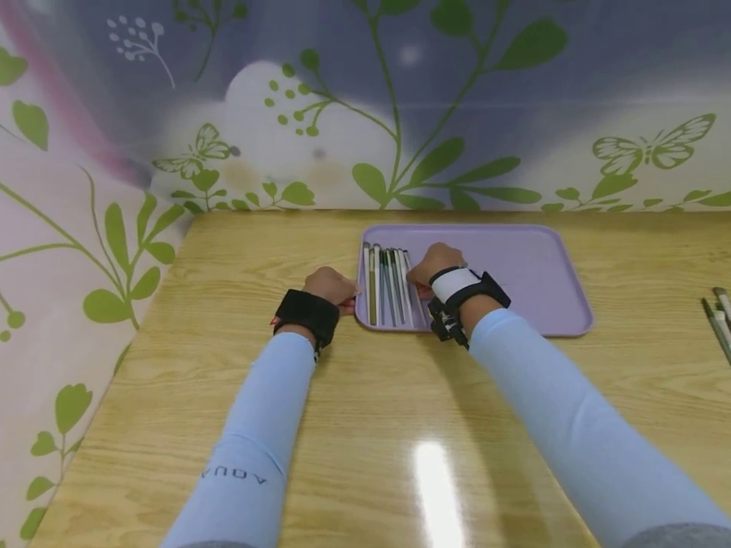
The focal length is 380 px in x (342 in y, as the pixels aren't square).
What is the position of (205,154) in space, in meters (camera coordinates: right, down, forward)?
(-0.245, -0.204, 0.572)

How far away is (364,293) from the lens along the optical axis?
55.1 centimetres

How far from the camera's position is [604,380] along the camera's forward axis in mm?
455

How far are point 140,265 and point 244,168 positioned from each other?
0.225 m

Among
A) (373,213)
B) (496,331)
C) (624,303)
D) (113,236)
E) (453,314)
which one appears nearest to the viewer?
(496,331)

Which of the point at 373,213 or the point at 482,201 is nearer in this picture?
the point at 482,201

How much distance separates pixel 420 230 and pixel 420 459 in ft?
1.234

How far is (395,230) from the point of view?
24.95 inches

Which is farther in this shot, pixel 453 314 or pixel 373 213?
pixel 373 213

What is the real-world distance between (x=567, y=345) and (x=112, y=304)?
570 mm

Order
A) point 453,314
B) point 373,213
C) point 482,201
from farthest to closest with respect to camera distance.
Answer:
point 373,213 → point 482,201 → point 453,314

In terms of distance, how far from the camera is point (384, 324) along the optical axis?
1.693 ft

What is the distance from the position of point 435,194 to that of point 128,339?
0.497 meters

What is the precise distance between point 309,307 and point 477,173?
32.4 centimetres

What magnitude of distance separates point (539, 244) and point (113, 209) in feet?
1.956

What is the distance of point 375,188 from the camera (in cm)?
59.4

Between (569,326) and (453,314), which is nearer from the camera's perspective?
(453,314)

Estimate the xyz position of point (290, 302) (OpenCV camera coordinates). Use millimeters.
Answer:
(-81, 34, 406)

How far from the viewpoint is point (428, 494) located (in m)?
0.382

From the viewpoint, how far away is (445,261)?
1.547 ft

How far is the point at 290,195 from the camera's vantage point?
630mm

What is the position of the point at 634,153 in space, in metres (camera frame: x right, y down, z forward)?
(0.330, -0.166, 0.492)

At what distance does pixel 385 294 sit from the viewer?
21.66 inches
